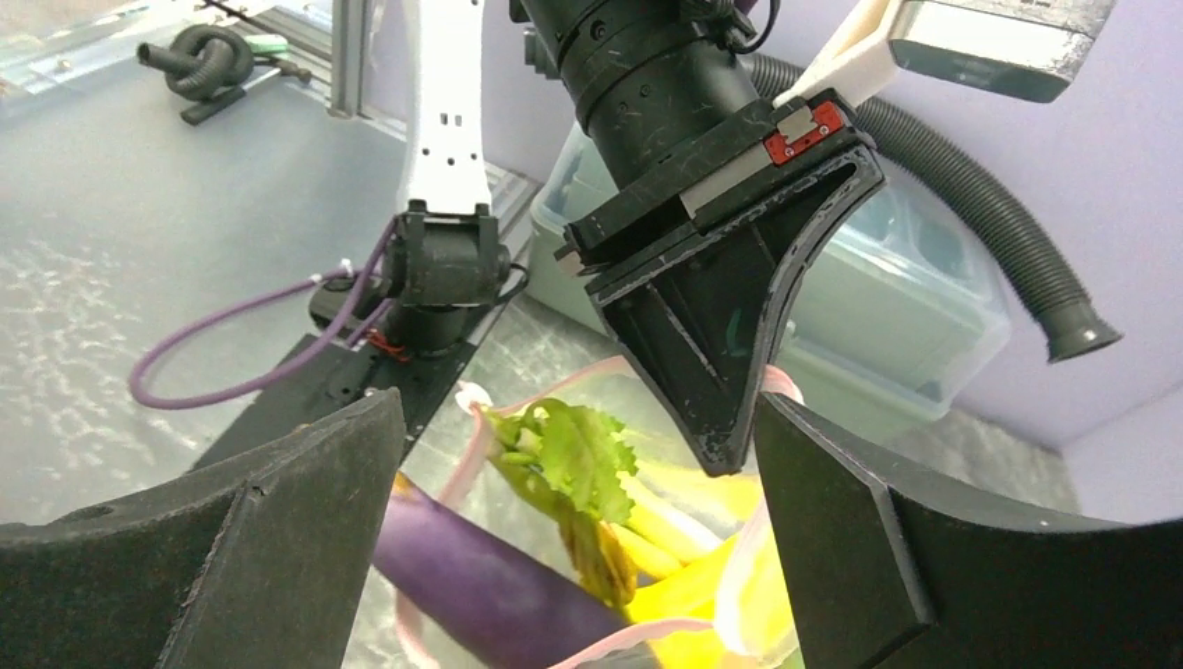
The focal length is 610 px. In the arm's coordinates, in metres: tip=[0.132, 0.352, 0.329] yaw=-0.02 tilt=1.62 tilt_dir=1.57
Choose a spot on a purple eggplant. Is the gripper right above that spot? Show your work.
Purple eggplant: pixel (502, 602)
Going straight down, the gripper lands at: (497, 552)
Offset right in the picture ≈ 0.004 m
Offset up in the picture ≈ -0.015 m
Picture right, in the arm's axes = (cos(yaw), sin(yaw)) = (cos(-0.02), sin(-0.02)) = (1.000, -0.020)
Picture up, in the arm's axes = (-sin(yaw), cos(yaw)) = (0.020, 1.000)
Move = offset right * picture right + offset up * picture up = 0.004 * (1.000, -0.020) + (-0.015) * (0.020, 1.000) = (0.004, -0.015) m
Target = tip + move = (0.132, 0.352) + (0.004, -0.015) = (0.136, 0.337) m
Distance to move = sqrt(0.004^2 + (-0.015)^2) = 0.016 m
Lined up (within 0.02 m)? 0.016 < 0.02, so yes
